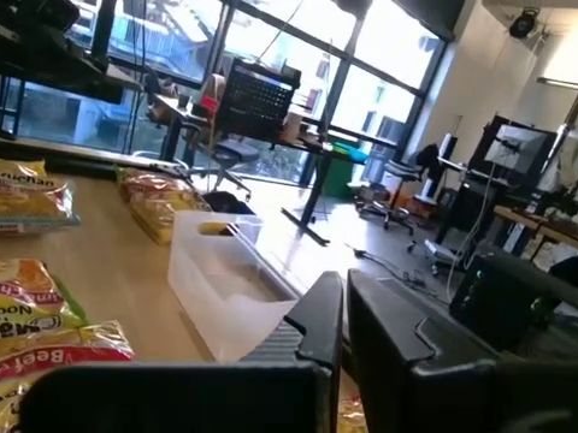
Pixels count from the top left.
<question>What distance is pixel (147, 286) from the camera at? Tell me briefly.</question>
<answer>Close to 441 mm.</answer>
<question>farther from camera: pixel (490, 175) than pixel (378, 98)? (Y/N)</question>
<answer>N.</answer>
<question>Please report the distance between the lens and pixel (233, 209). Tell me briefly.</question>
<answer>The camera is 751 mm from pixel (233, 209).</answer>
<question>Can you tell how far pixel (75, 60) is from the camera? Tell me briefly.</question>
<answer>The camera is 515 mm from pixel (75, 60).</answer>
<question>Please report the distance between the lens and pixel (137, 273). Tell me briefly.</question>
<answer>Approximately 461 mm.</answer>
